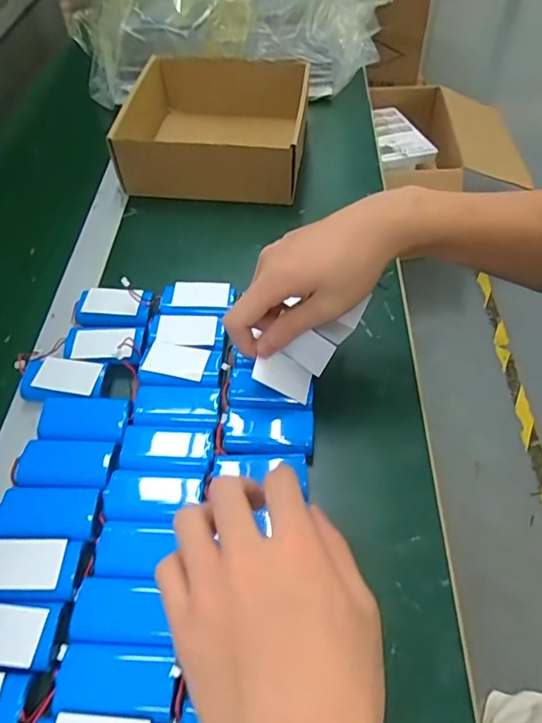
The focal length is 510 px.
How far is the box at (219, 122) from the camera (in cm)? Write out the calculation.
Edges: (107, 137), (305, 136)
Physical span ≈ 24.1 cm
Span in pixels = √((305 - 107)² + (137 - 136)²) = 198 px
Distance from the camera = focal length × physical span / span in pixels = 510 × 24.1 / 198 = 62.1 cm
